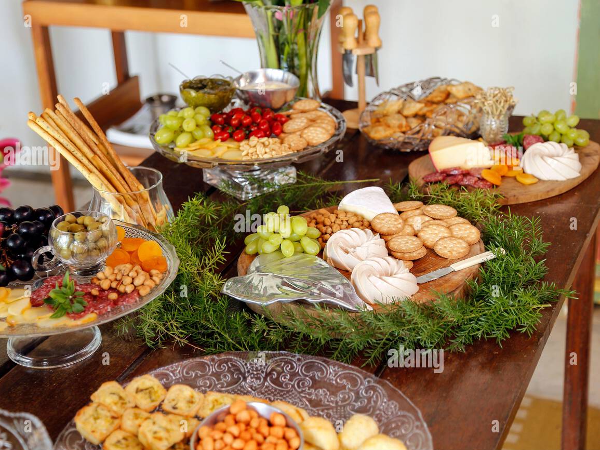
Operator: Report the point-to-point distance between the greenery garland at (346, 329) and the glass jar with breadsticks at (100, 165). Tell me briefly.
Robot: Around 1.6 ft, point to point.
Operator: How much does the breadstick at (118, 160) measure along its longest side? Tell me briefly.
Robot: Approximately 0.8 ft.
